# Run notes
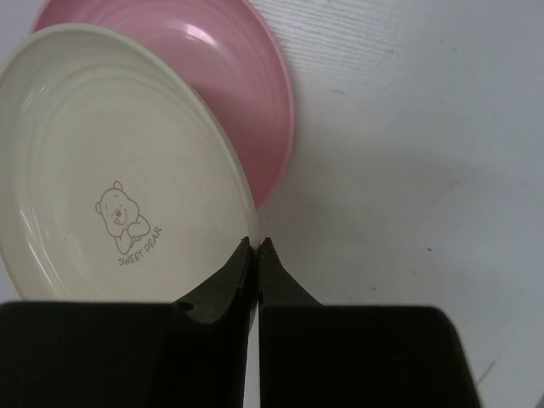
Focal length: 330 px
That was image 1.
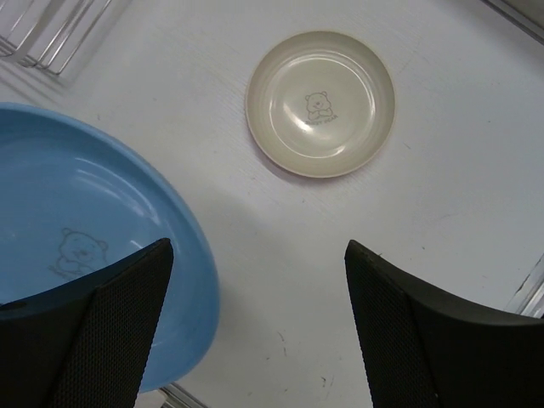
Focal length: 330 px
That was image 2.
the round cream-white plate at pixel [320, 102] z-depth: 18.5 in.
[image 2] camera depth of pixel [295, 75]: 18.5 in.
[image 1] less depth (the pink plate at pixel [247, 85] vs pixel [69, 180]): Pixel [69, 180].
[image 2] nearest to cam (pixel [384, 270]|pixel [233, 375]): Pixel [384, 270].
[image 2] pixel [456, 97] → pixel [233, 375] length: 19.9 in.
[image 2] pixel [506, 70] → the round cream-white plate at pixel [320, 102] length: 10.6 in.
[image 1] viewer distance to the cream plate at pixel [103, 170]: 7.1 in.
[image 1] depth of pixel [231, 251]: 6.5 in.
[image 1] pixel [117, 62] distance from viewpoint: 6.1 in.
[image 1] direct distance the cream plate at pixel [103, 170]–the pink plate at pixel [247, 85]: 4.7 in.
